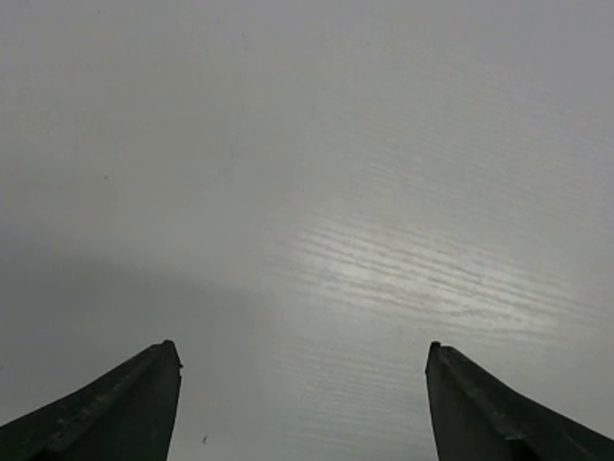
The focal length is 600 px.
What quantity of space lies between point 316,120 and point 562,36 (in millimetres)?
141

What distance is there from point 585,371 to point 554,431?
0.263 meters

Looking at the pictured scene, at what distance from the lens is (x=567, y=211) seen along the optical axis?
320 millimetres

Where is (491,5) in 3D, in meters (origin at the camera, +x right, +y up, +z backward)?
(0.096, 0.116, -0.318)

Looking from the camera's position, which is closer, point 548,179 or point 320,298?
point 320,298

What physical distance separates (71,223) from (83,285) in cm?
2.9

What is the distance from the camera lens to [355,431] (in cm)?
29.9

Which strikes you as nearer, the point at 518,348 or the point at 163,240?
the point at 163,240

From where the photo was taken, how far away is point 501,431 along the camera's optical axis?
87 mm

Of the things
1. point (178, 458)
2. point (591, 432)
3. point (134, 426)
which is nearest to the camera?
point (591, 432)

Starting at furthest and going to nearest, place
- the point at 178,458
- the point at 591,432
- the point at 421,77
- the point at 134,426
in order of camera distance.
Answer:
the point at 421,77 → the point at 178,458 → the point at 134,426 → the point at 591,432

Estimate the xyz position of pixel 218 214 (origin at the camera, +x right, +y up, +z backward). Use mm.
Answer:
(-42, 7, -294)

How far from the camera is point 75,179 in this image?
0.937 ft

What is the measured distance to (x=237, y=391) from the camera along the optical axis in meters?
0.291

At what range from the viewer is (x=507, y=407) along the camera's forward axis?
0.318ft

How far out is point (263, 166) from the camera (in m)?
0.298

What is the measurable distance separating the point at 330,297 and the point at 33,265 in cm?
14.1

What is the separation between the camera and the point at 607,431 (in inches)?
12.56

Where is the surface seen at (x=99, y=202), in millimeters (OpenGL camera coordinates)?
(-97, 13, -286)

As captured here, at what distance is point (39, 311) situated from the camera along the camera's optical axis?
0.280 metres

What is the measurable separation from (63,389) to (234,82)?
167mm

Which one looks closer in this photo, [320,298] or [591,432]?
[591,432]

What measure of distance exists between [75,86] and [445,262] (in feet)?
0.649
